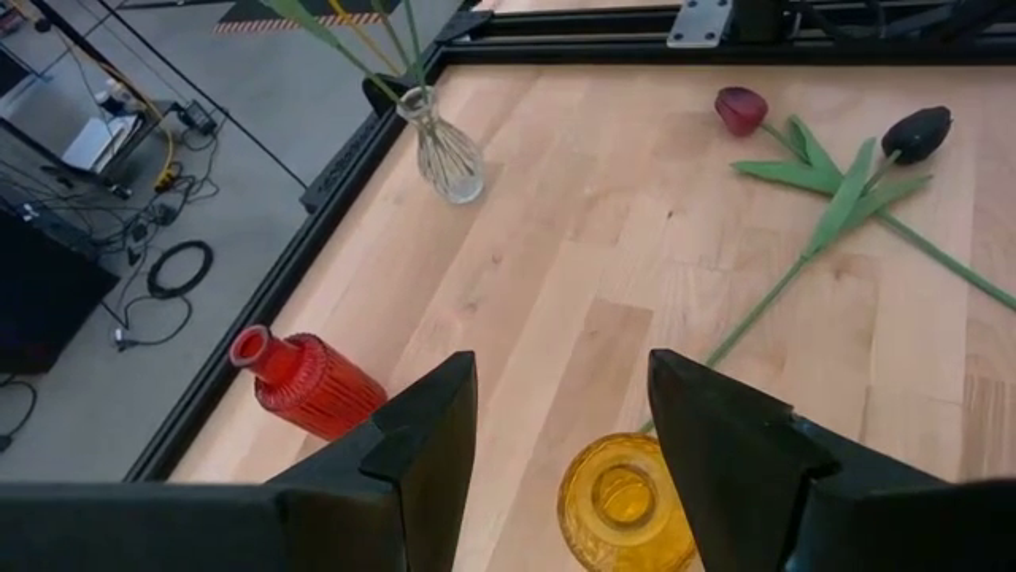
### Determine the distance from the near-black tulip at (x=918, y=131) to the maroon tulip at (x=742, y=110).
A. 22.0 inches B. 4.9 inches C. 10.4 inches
B. 4.9 inches

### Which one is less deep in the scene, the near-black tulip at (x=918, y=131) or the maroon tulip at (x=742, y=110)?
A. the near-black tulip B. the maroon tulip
A. the near-black tulip

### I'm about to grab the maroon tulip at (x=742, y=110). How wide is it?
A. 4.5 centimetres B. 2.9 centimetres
A. 4.5 centimetres

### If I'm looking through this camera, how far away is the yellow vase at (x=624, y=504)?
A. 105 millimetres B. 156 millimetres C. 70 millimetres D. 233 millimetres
D. 233 millimetres

